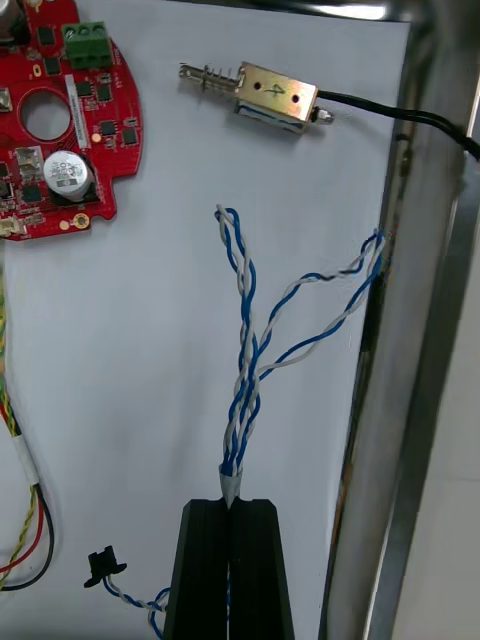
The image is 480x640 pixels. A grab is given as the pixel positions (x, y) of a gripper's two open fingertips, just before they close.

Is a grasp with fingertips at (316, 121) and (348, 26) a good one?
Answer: No

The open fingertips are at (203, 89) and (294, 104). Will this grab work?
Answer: No

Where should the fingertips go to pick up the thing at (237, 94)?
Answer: [[229, 140], [259, 47]]

